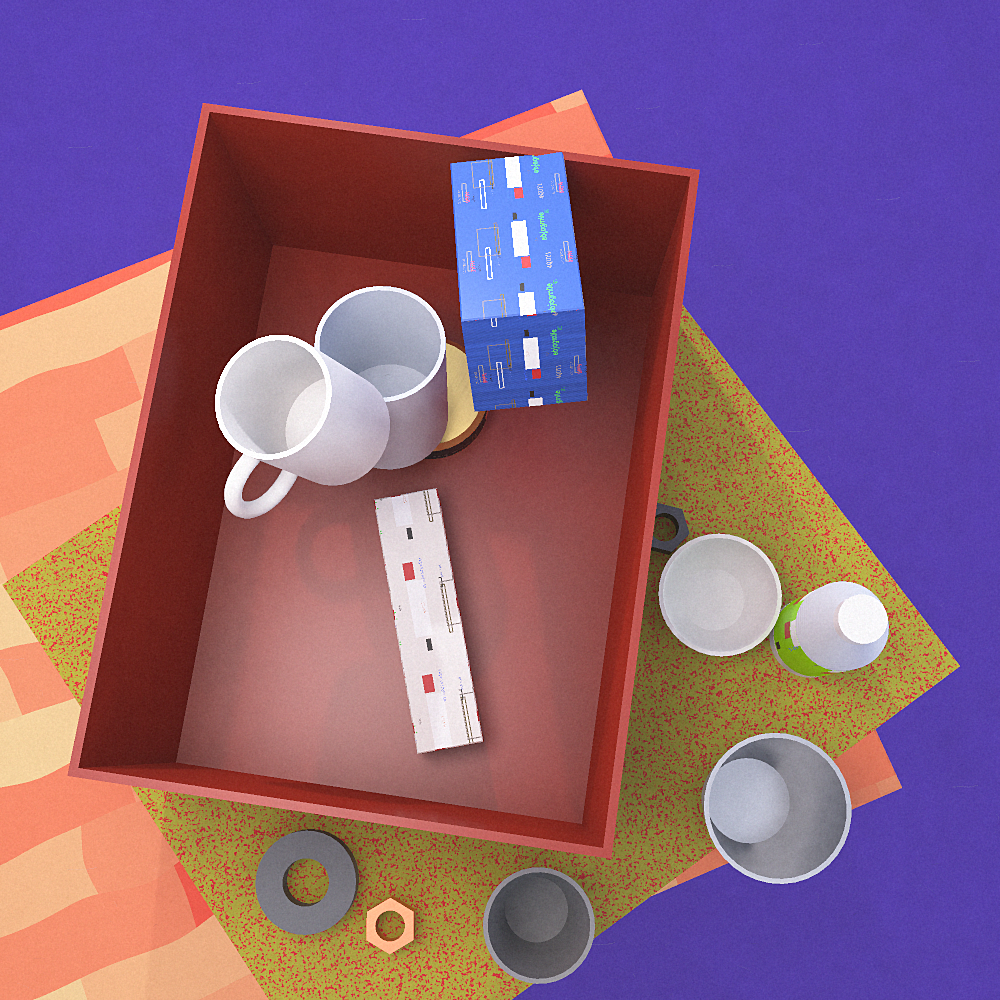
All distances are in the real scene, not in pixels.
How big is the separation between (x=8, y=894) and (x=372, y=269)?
0.52 metres

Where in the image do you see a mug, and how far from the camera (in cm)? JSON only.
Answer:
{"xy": [394, 363], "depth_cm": 95.1}

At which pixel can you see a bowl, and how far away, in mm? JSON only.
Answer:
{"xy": [720, 595], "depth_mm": 960}

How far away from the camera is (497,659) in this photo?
95.4 centimetres

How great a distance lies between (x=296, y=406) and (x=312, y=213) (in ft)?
0.58

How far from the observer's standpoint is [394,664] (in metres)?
0.95

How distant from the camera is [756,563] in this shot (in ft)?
3.10

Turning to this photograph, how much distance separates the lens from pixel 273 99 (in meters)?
2.00

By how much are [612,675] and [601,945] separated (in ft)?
3.48

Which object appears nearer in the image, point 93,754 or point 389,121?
point 93,754

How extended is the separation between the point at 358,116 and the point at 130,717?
1378 mm

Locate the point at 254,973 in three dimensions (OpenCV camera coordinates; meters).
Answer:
(-0.170, 0.327, 0.919)

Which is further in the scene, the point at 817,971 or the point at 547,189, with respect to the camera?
the point at 817,971

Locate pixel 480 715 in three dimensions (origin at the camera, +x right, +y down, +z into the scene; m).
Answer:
(-0.014, 0.153, 0.947)

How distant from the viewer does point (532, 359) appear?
0.76 m

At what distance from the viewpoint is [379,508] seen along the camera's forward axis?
934mm

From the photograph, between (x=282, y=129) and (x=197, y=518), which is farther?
(x=197, y=518)

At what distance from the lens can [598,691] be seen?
94.9cm

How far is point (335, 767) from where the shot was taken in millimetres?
941
